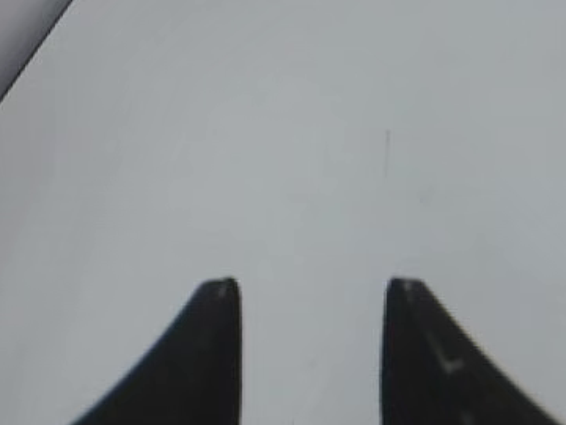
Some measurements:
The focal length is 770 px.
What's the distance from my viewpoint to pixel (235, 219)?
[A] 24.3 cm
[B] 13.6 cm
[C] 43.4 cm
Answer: [C]
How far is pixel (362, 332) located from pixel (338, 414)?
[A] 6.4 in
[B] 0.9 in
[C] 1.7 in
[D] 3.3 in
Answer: [C]
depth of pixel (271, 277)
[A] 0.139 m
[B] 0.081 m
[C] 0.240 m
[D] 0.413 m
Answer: [D]
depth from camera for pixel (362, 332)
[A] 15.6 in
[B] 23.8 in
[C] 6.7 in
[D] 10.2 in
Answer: [A]
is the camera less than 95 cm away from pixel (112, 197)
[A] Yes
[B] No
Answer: [A]
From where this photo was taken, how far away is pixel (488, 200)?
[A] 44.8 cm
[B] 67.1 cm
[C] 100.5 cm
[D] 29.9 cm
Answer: [A]
